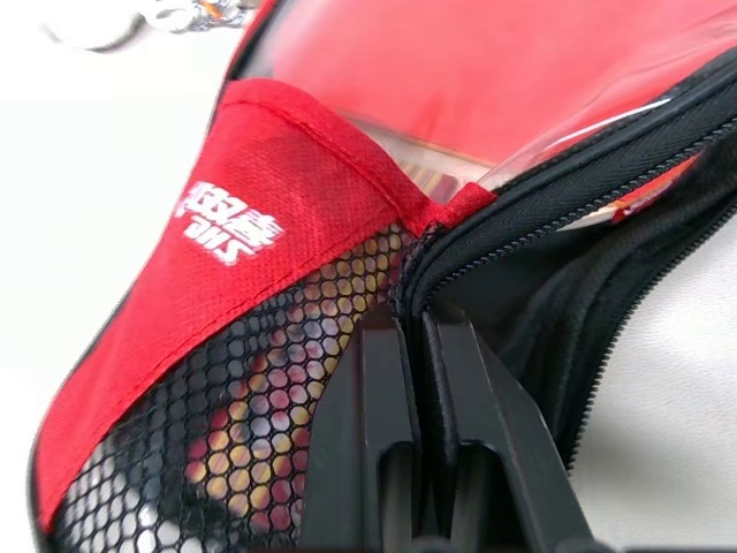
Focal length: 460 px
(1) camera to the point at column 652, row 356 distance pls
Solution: That's 11.6 cm.
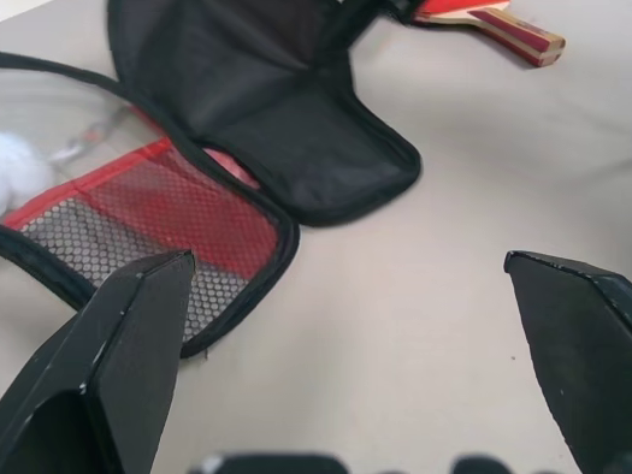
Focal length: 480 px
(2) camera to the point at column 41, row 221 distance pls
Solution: That's 24.5 cm.
